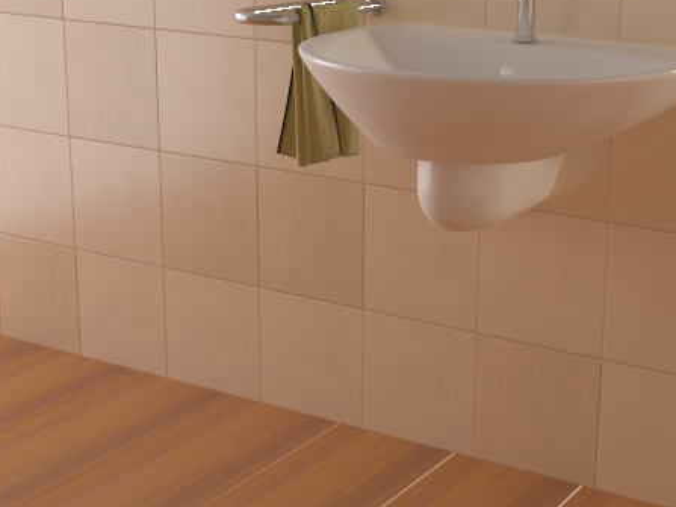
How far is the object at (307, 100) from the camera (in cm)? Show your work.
Edges: (319, 3), (319, 162)
Physical size ≈ 29.3 cm
Apparent size = 162 - 3 = 159 px
Focal length ≈ 1340 px
Distance from the camera = focal length · physical size / apparent size = 1340 · 29.3 / 159 = 246.9 cm
